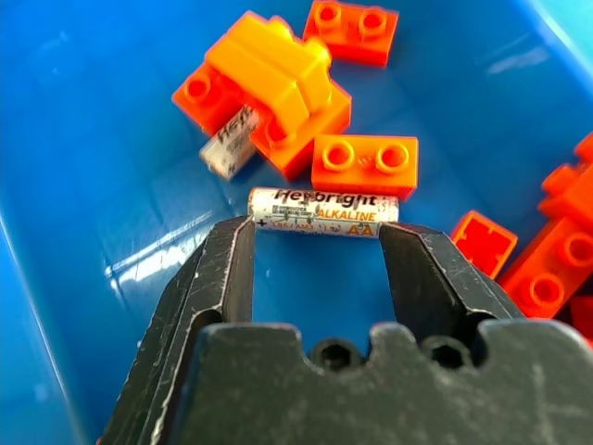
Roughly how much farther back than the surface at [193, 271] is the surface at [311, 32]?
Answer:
2.2 inches.
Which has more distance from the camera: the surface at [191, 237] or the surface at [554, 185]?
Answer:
The surface at [191, 237].
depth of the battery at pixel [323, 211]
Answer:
4.6 inches.
